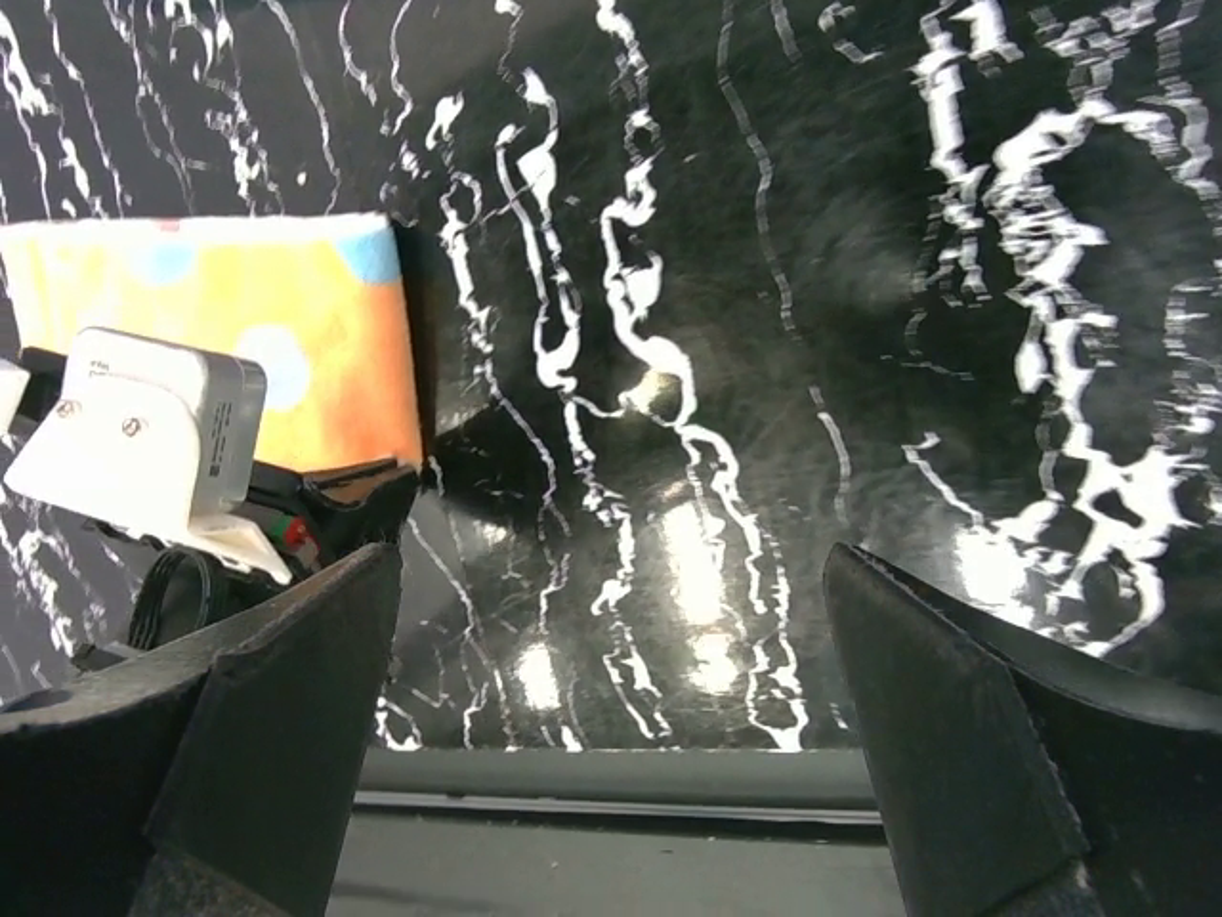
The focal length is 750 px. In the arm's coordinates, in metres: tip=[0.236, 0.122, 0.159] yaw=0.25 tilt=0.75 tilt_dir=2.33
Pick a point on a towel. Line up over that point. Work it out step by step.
Towel: pixel (294, 295)
Spot straight below the gripper: (777, 434)
Gap right in the image: about -0.211 m
Gap up in the image: about 0.053 m
Image right, in the arm's axes = (cos(yaw), sin(yaw)) = (cos(0.25), sin(0.25)) = (0.969, 0.247)
Image up, in the arm's axes = (-sin(yaw), cos(yaw)) = (-0.247, 0.969)
Move = gap right * image right + gap up * image up = -0.211 * (0.969, 0.247) + 0.053 * (-0.247, 0.969) = (-0.218, -0.001) m
New position = tip + move = (0.236, 0.122) + (-0.218, -0.001) = (0.018, 0.121) m
Distance to move = sqrt((-0.218)^2 + (-0.001)^2) = 0.218 m
Lined up before moving (within 0.02 m)? 0.218 >= 0.02, so no
